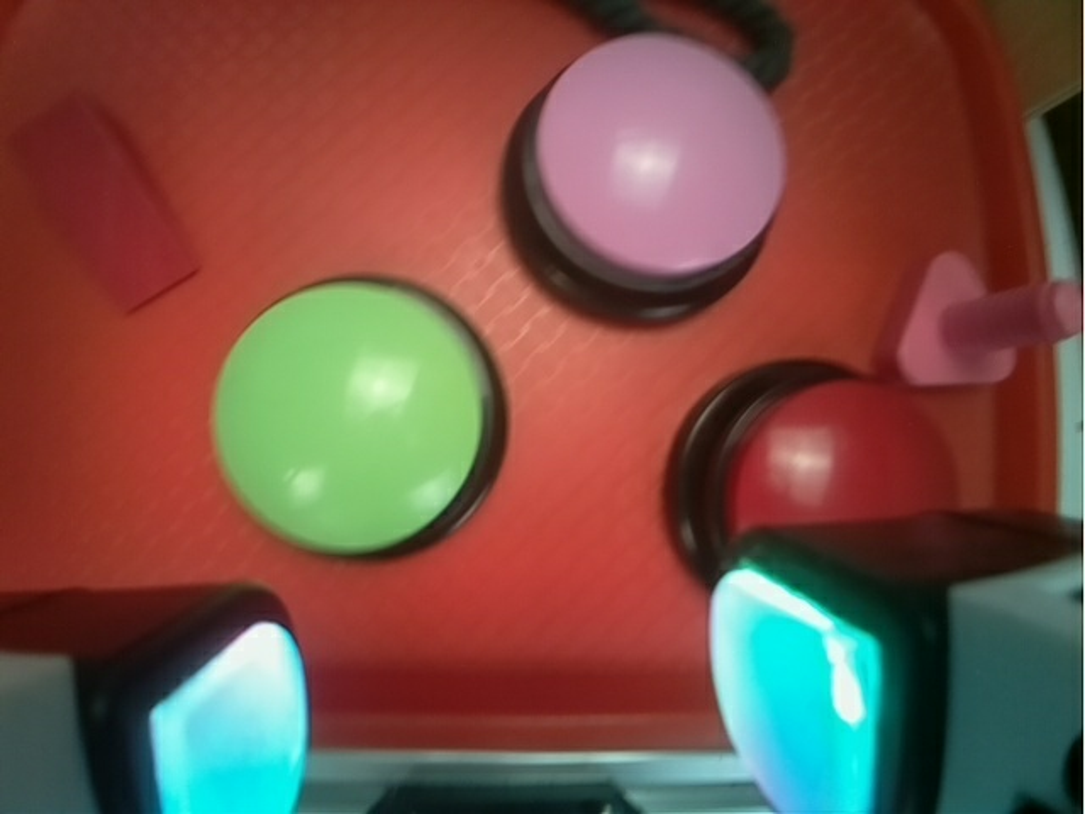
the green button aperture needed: 7.0 cm.
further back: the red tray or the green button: The red tray.
